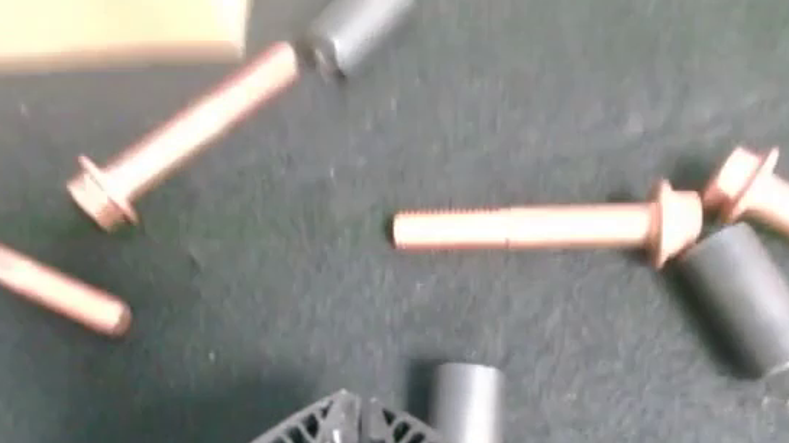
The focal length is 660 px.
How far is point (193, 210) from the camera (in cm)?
19.3
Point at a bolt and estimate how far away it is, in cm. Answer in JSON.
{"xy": [537, 228], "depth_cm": 17.4}
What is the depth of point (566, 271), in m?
0.18
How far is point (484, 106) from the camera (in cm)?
19.7
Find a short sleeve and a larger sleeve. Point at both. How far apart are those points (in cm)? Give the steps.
Short sleeve: at (468, 413), depth ~ 15.1 cm
Larger sleeve: at (747, 297), depth ~ 15.7 cm
Difference in the image plane ~ 7.2 cm
Depth difference = 15.7 - 15.1 = 0.6 cm
Distance = sqrt(difference in the image plane**2 + depth difference**2) = sqrt(7.2**2 + 0.6**2) = 7.2 cm
